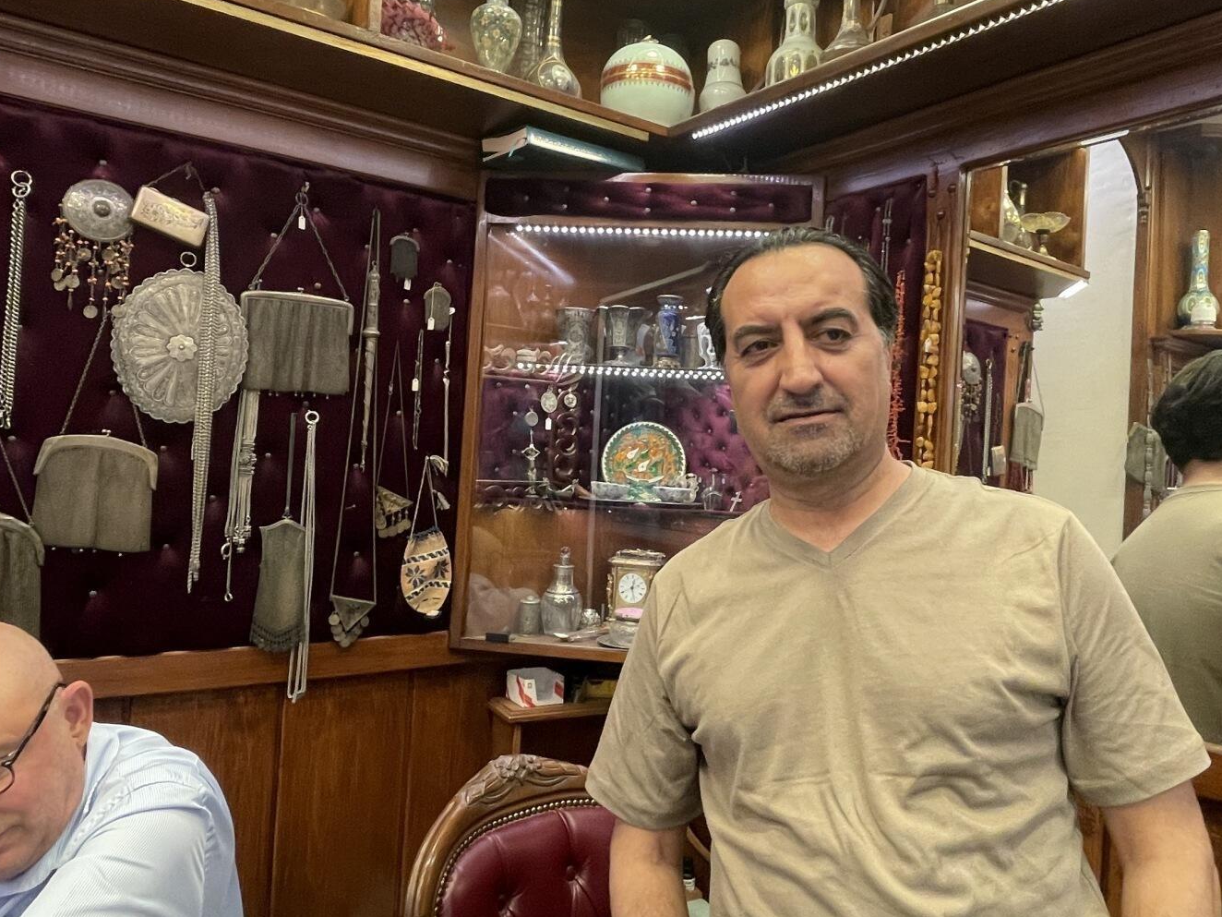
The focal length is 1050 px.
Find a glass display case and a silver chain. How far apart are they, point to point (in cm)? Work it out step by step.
Glass display case: pixel (598, 404), depth: about 166.9 cm
Silver chain: pixel (12, 305), depth: about 121.3 cm
Gap across the image: about 65.4 cm
Depth gap = 166.9 - 121.3 = 45.6 cm
Straight-line distance = sqrt(gap across the image^2 + depth gap^2) = sqrt(65.4^2 + 45.6^2) = 79.7 cm
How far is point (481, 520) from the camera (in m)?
1.601
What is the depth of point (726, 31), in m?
1.732
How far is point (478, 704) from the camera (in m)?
1.597
